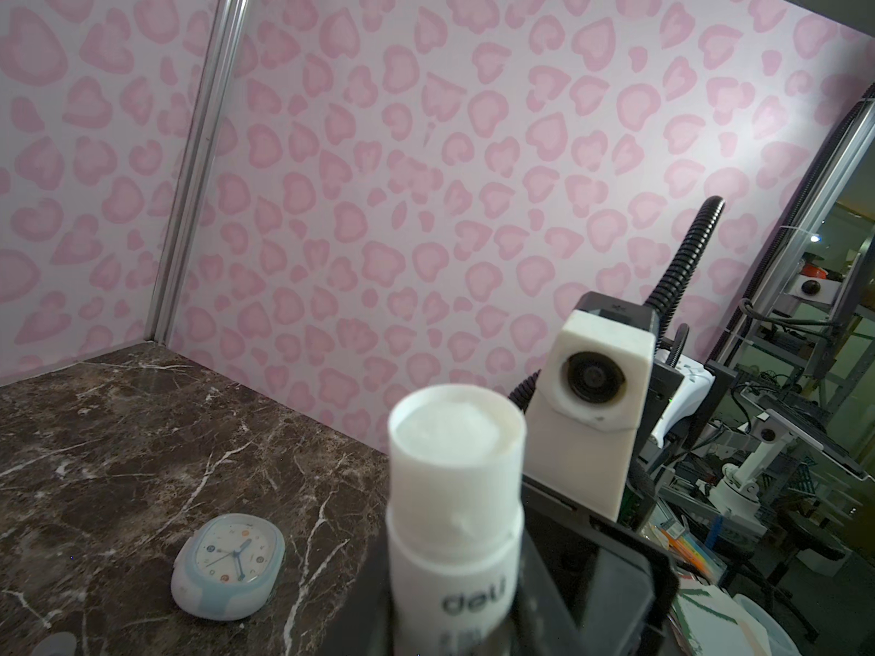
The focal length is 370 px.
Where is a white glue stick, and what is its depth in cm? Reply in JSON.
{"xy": [457, 482], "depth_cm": 5.6}
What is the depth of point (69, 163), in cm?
50.4
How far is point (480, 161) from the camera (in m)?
0.668
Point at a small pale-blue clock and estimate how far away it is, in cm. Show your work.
Pixel: (227, 564)
Edges: (180, 552), (275, 581)
Size in pixels = √((275 − 180)² + (581 − 552)²) = 99 px
Physical size ≈ 9.9 cm
Distance = focal length × physical size / size in pixels = 370 × 9.9 / 99 = 37.0 cm
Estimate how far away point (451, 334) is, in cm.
73.2
